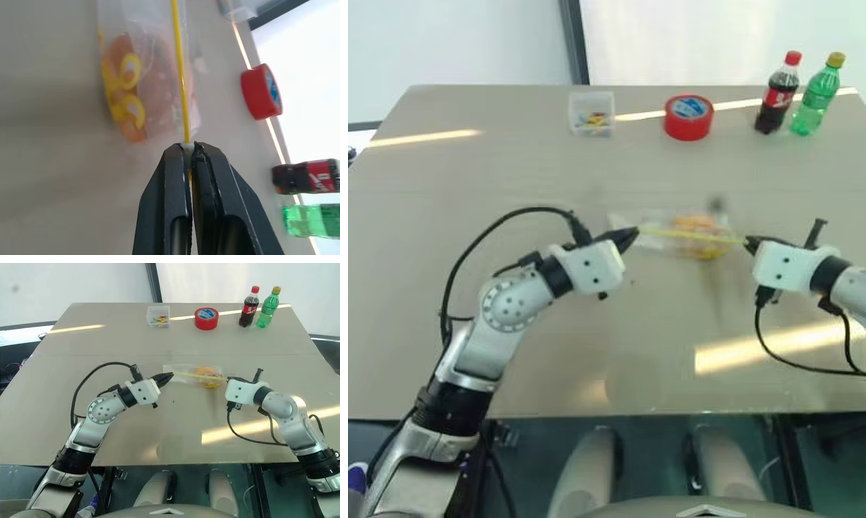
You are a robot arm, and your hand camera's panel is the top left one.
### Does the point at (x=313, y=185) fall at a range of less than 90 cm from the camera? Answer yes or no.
yes

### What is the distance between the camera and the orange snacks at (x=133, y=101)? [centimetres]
14.4 cm from the camera.

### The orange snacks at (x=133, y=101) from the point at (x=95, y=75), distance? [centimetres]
Estimated: 3.7 cm.

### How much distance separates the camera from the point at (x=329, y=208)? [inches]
16.1 in from the camera.

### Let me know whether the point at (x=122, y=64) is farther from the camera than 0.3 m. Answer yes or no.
no

